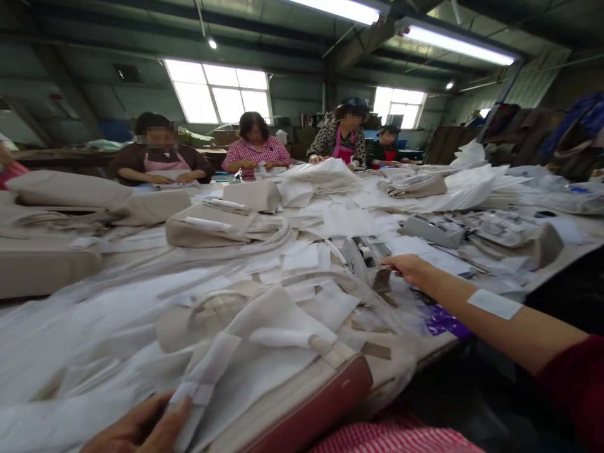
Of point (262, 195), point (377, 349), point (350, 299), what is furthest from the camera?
point (262, 195)

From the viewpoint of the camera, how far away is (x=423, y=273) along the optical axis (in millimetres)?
332

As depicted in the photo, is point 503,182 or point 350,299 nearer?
point 350,299

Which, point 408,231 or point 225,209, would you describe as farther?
point 225,209

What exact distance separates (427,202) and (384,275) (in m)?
0.60

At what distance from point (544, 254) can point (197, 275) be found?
108.2cm

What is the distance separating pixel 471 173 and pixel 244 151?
1.60 meters

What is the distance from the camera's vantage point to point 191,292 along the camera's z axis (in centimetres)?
52.2

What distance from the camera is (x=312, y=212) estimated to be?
35.42 inches

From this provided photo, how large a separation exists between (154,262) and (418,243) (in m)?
0.85

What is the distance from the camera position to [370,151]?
2.13 metres

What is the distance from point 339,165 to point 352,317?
1.00m

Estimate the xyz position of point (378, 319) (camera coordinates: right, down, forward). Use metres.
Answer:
(0.170, 0.272, 0.406)

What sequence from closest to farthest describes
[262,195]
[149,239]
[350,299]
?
[350,299] < [149,239] < [262,195]

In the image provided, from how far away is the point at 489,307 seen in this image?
0.803 ft

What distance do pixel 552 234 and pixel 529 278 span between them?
312 millimetres

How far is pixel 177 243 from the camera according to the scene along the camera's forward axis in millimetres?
722

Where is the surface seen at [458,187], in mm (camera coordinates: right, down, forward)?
(788, -257, 876)

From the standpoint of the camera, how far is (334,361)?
0.24 meters

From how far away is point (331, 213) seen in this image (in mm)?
801

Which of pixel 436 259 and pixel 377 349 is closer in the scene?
pixel 377 349

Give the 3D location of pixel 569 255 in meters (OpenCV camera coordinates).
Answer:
(0.995, 0.146, 0.585)

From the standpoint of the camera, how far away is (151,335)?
16.10 inches
